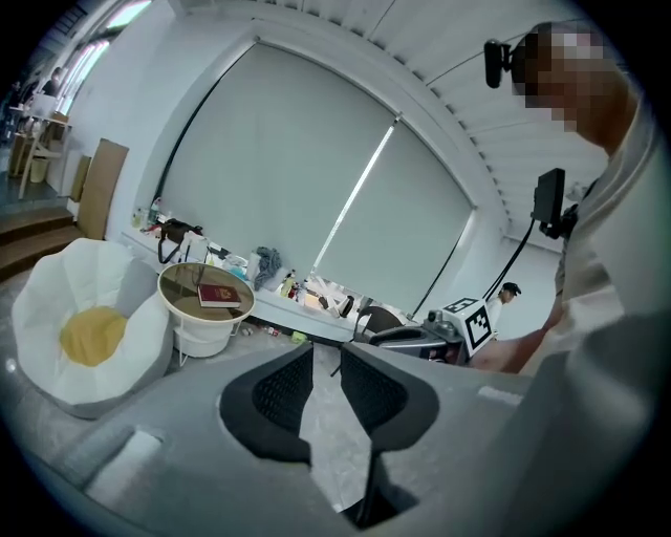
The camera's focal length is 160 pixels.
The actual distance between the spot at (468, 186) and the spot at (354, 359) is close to 2.8 metres.
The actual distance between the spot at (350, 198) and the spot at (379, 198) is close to 0.3 metres.
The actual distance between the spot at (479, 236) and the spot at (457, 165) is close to 1.1 metres.
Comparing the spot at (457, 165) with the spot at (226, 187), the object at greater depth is the spot at (457, 165).
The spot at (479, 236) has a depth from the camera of 1.9 metres.
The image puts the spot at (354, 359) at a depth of 0.1 metres.
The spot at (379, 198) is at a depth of 1.5 metres.
